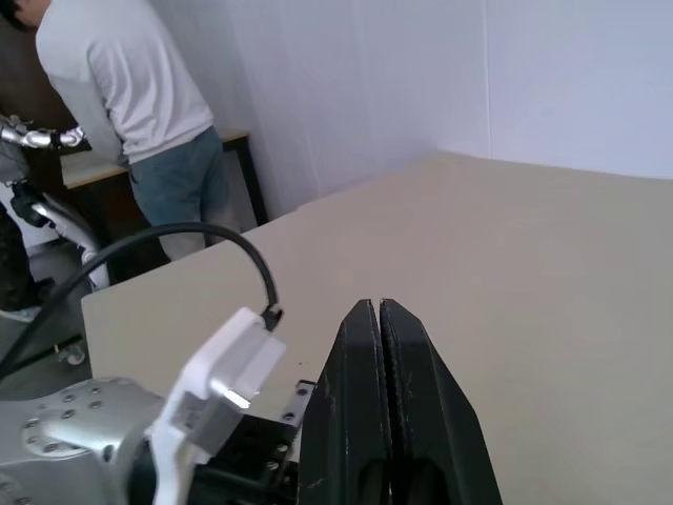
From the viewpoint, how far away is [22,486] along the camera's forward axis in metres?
0.165

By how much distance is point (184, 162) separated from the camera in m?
1.114

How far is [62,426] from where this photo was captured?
17.2 cm

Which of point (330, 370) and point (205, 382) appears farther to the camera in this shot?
point (205, 382)

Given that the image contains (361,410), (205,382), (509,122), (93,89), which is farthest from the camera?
(93,89)

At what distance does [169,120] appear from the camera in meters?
1.066

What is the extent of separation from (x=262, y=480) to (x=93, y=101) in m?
1.097

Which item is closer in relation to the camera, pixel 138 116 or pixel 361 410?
pixel 361 410

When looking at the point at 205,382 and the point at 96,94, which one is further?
the point at 96,94

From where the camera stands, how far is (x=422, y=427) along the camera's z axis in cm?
6.4

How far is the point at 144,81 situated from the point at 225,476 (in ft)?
3.507

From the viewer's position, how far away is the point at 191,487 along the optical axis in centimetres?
16.7

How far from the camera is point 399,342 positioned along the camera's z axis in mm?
79

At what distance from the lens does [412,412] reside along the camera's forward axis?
66 millimetres

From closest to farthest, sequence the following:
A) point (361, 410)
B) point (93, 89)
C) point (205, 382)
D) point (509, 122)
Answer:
point (361, 410) < point (205, 382) < point (509, 122) < point (93, 89)

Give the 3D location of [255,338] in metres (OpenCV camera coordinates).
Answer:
(-0.029, 0.033, 0.156)

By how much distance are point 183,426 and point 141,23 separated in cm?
111.5

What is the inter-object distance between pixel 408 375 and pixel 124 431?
0.483 feet

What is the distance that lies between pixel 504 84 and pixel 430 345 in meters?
0.725

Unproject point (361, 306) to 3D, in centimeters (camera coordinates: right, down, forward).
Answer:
(0.7, 1.2, 9.3)

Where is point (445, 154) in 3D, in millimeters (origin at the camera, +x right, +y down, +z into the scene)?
(239, -209, 871)

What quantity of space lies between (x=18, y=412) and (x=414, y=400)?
0.195 meters

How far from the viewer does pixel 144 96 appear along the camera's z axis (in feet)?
3.353
